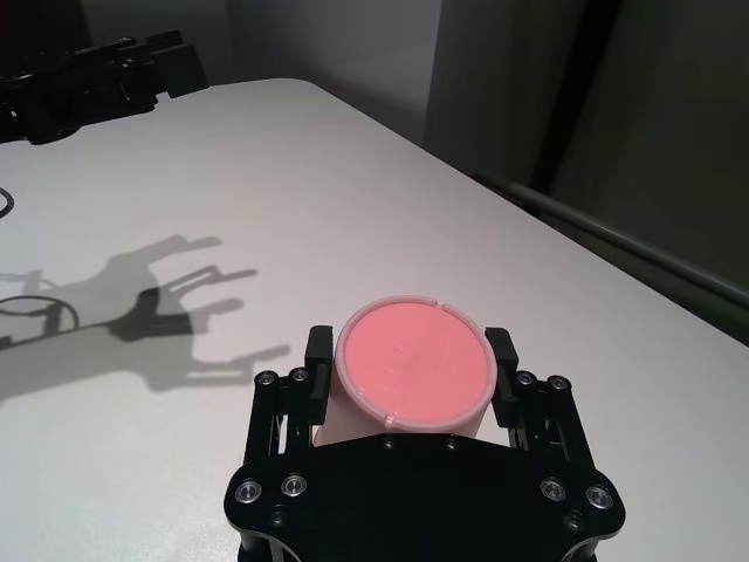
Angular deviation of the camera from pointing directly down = 50 degrees
